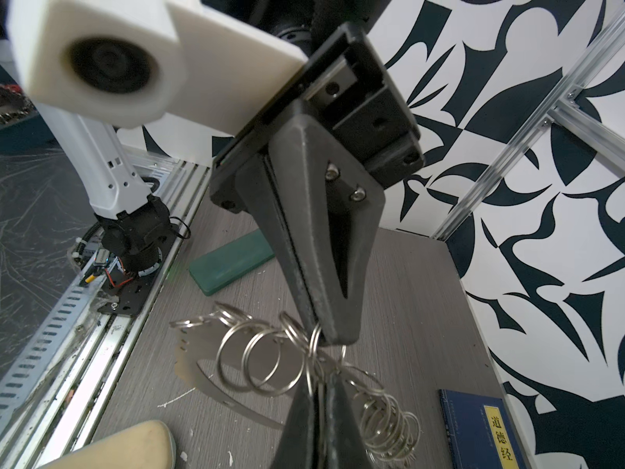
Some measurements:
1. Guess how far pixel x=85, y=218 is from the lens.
The z-distance from the camera to pixel x=85, y=218 is 537 millimetres.
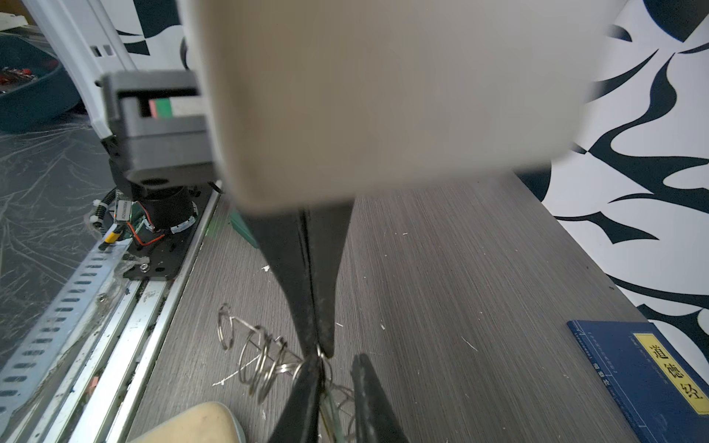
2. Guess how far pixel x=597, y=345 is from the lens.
The z-distance from the camera to pixel x=597, y=345 is 343 millimetres.
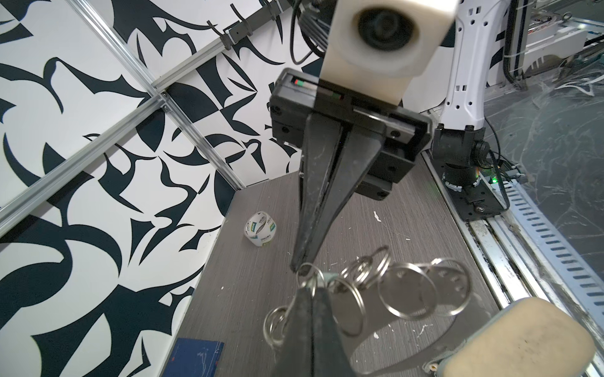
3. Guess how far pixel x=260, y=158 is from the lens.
The z-distance from the camera to pixel x=260, y=158 is 877 millimetres.
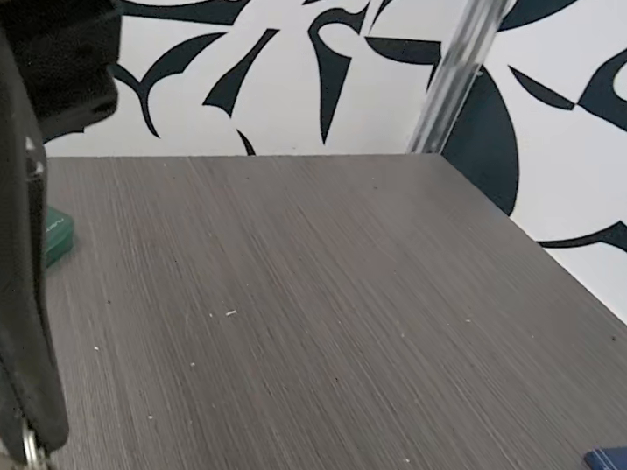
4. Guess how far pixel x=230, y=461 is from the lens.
The z-distance from the camera to pixel x=230, y=461 is 378 millimetres.
